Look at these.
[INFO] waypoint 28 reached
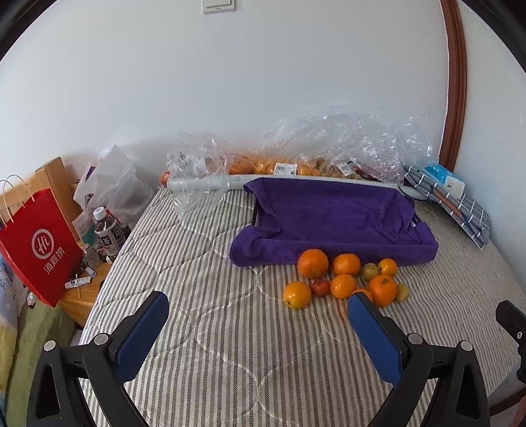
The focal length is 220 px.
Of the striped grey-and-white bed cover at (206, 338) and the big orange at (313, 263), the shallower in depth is the striped grey-and-white bed cover.
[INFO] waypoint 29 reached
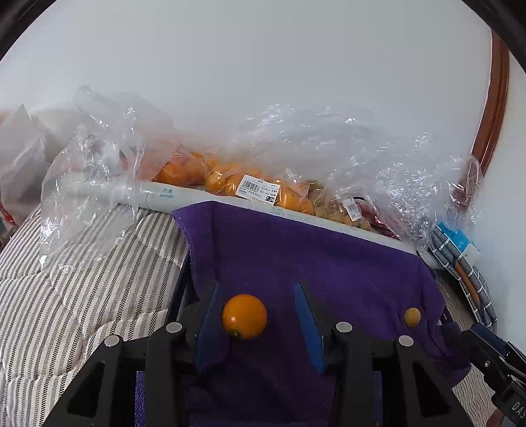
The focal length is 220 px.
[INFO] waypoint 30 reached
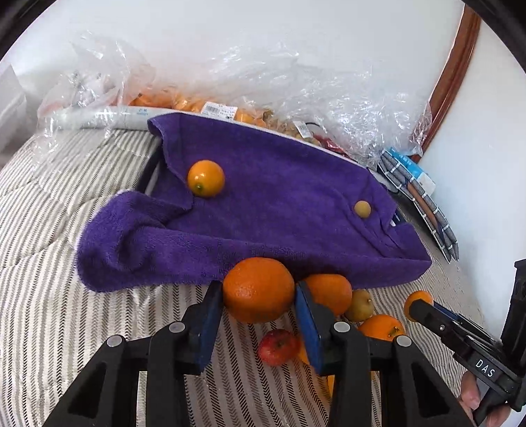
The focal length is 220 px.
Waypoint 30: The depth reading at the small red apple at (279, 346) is 10.3 cm.
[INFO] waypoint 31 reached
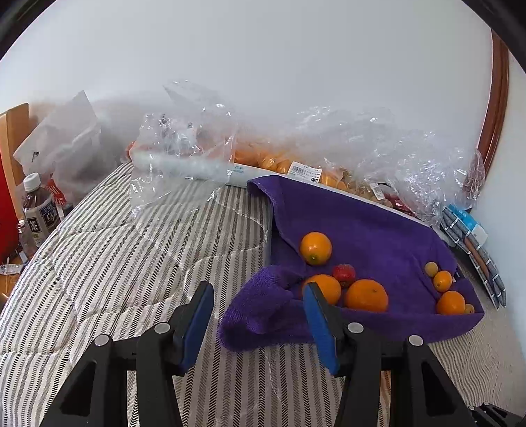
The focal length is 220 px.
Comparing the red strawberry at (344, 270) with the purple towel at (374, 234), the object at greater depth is the purple towel.
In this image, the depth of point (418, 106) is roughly 37.6 cm.
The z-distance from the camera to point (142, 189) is 20.4 cm.
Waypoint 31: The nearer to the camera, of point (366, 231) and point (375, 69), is point (366, 231).
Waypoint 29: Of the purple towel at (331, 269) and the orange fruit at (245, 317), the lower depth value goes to the orange fruit.
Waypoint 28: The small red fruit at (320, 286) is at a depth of 25.0 cm.
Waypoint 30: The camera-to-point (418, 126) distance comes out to 29.9 cm.
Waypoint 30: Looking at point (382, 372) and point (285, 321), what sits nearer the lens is point (382, 372).
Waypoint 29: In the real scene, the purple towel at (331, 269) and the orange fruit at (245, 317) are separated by 13.8 cm, point to point.
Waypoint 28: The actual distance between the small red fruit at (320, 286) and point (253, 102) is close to 48.5 cm.
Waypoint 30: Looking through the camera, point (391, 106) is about 32.3 cm away.
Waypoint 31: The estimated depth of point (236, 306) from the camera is 12.1 cm.
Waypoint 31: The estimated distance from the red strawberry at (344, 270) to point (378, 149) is 33.4 cm.
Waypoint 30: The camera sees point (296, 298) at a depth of 11.2 cm.
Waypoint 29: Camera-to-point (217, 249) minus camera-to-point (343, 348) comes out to 13.3 cm.
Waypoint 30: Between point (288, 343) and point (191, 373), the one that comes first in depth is point (191, 373).
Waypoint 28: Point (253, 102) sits 52.1 cm from the camera.
